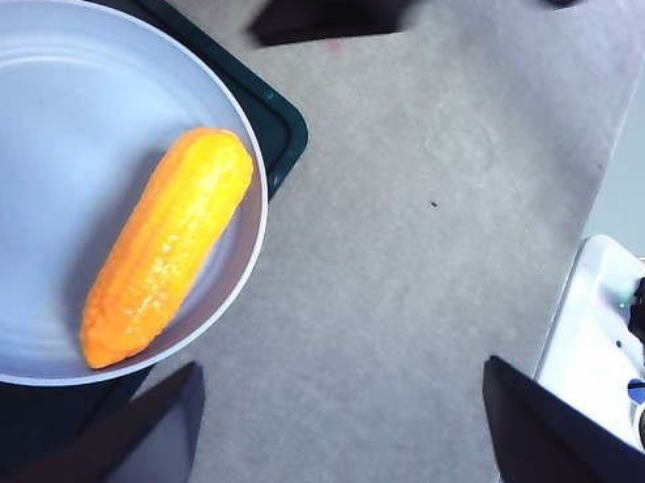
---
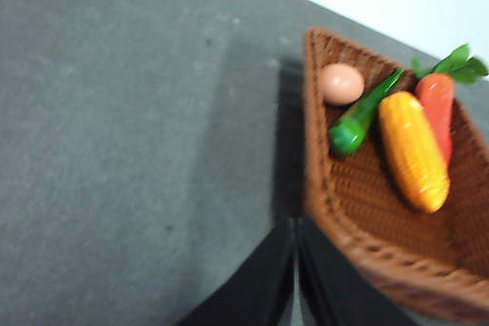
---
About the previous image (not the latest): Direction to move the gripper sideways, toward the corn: left.
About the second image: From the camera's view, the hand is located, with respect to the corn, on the left.
